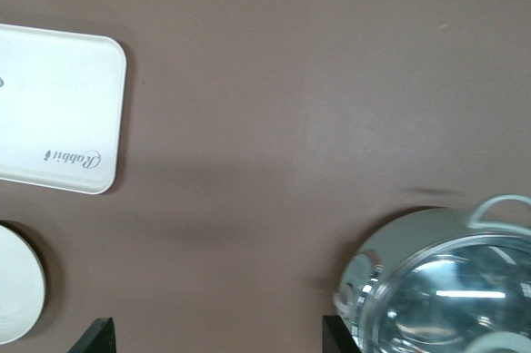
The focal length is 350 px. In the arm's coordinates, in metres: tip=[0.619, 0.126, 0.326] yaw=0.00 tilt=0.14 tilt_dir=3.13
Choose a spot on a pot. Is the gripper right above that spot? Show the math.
Pot: pixel (445, 294)
Spot straight below the gripper: (266, 210)
Gap right in the picture ≈ 0.221 m
Gap up in the picture ≈ -0.096 m
Picture right, in the arm's axes = (cos(yaw), sin(yaw)) = (cos(0.00), sin(0.00)) = (1.000, 0.000)
Picture up, in the arm's axes = (-sin(yaw), cos(yaw)) = (0.000, 1.000)
Move = gap right × picture right + gap up × picture up = 0.221 × (1.000, 0.000) + (-0.096) × (0.000, 1.000) = (0.221, -0.096) m
Target = tip + move = (0.619, 0.126) + (0.221, -0.096) = (0.840, 0.030) m
Length of the move = √(0.221² + (-0.096)²) = 0.241 m
Lined up (within 0.02 m)? 0.241 ≥ 0.02, so no
